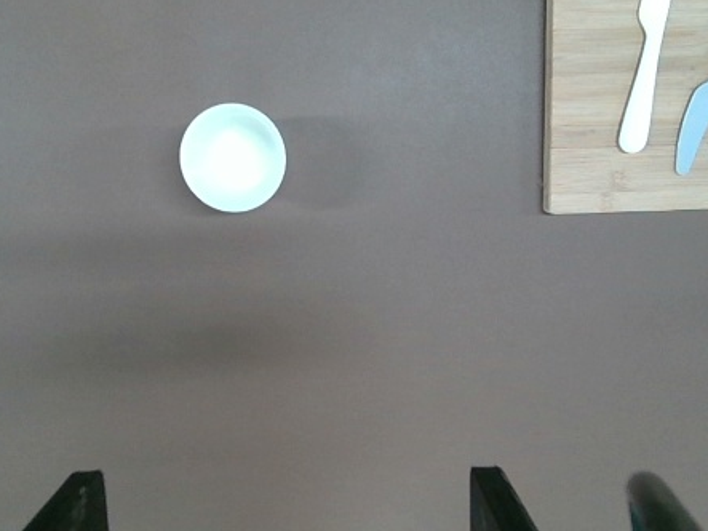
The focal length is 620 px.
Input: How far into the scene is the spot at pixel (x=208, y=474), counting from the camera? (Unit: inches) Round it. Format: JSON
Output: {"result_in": 22}
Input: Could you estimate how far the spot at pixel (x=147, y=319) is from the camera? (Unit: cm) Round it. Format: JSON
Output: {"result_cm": 54}
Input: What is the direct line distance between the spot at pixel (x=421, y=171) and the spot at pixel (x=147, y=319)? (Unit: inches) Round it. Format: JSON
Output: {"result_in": 11}
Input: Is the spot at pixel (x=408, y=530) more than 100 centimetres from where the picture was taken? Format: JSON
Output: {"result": false}
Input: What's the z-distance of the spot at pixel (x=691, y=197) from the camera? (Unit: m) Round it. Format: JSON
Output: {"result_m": 0.52}
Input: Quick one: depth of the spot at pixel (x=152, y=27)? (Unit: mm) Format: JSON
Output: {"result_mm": 491}
